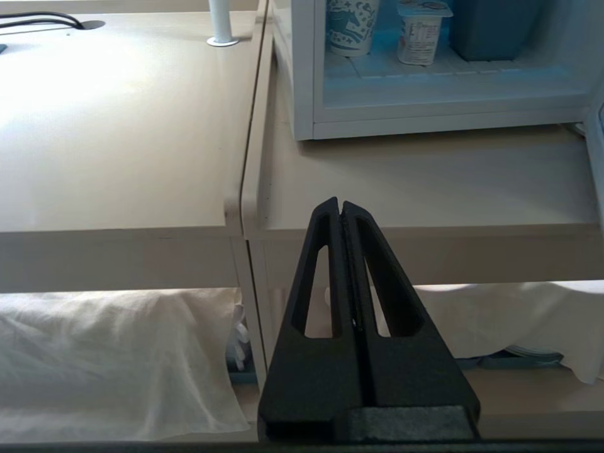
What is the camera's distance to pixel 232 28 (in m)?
0.778

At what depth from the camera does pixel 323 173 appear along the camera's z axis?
0.447m

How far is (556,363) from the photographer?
2.573 ft

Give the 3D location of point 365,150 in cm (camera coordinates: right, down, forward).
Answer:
(7.3, -8.7, 47.7)

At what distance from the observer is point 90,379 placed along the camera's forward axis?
28.49 inches

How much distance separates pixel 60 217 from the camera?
0.398 metres

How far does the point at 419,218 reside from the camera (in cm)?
39.7

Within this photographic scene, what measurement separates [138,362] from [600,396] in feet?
2.791

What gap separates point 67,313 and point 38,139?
32.6 cm

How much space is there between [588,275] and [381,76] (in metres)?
0.327

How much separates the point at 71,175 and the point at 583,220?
1.727 ft

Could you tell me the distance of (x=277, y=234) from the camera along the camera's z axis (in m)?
0.391

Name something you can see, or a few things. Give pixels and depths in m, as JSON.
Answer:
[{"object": "mini fridge", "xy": [443, 113], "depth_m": 0.467}, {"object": "cup", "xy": [352, 26], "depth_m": 0.507}]

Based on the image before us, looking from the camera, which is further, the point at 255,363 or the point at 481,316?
the point at 481,316

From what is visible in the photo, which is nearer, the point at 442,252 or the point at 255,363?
the point at 442,252

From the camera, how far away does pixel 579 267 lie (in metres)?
0.440

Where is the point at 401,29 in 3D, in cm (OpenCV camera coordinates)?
(12.1, -24.0, 50.3)

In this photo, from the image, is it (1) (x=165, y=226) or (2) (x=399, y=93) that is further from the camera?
(2) (x=399, y=93)
